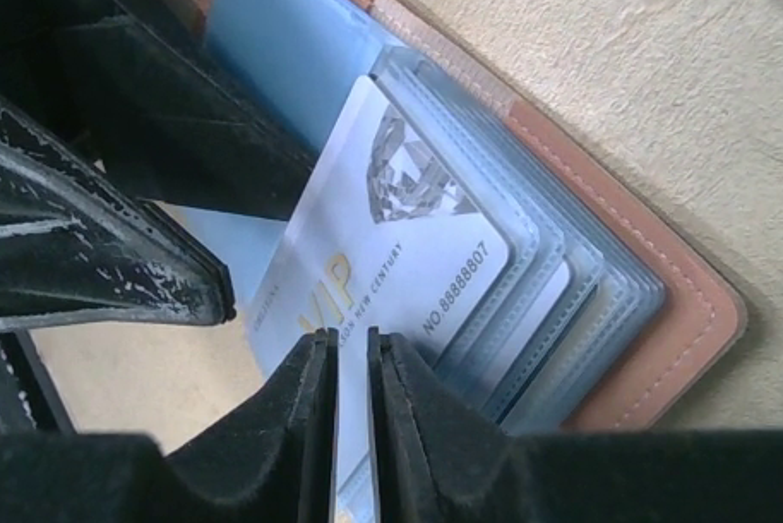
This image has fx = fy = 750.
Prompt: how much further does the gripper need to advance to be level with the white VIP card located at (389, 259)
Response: 0.012 metres.

